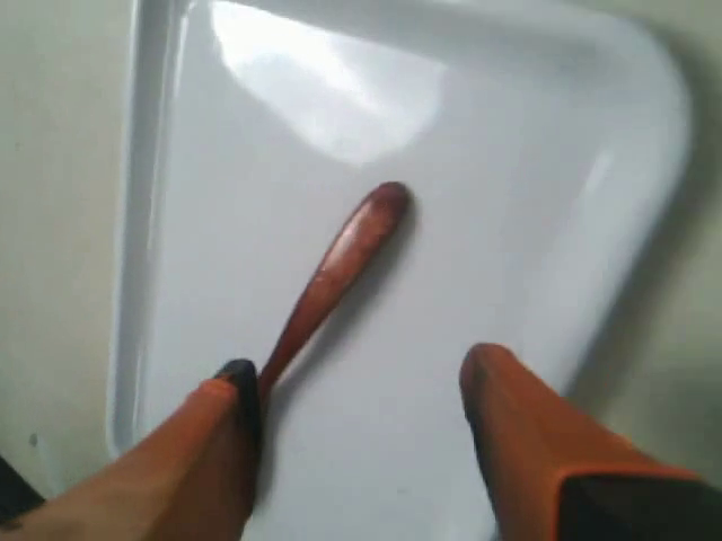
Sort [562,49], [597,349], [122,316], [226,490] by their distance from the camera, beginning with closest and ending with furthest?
1. [226,490]
2. [562,49]
3. [597,349]
4. [122,316]

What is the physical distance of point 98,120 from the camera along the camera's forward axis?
0.265 m

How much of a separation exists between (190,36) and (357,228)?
0.354 feet

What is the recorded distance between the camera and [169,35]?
0.731 ft

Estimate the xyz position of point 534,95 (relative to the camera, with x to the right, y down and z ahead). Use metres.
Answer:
(0.048, -0.042, 0.153)

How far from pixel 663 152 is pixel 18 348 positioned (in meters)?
0.391

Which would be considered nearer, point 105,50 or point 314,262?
point 314,262

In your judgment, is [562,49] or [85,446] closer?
[562,49]

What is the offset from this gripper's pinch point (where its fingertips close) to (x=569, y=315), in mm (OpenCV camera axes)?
(58, -15, 38)

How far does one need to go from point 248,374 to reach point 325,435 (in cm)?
13.3

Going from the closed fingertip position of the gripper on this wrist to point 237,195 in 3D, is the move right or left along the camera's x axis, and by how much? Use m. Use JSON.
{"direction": "left", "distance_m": 0.051}

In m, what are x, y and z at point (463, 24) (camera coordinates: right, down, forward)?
(0.029, -0.064, 0.159)

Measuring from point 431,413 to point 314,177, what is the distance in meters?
0.095

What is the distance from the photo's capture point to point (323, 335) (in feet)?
0.716

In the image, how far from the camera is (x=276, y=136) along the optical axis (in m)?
0.208

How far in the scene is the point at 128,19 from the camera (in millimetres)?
239

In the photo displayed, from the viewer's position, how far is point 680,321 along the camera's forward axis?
5.93 inches

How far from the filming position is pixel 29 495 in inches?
16.15

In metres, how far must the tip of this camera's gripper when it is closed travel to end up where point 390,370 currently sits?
0.085

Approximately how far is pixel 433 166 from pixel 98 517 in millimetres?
135

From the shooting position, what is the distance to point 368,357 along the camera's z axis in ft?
0.684

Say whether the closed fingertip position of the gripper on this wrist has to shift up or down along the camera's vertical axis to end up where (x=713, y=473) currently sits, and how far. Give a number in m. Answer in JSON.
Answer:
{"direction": "down", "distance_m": 0.029}

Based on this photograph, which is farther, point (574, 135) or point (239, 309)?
point (239, 309)

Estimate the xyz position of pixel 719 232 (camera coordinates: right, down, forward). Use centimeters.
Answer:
(9.0, -0.4, 14.0)

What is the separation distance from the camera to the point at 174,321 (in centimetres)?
27.0

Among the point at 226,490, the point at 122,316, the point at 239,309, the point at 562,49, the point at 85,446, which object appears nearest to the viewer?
the point at 226,490
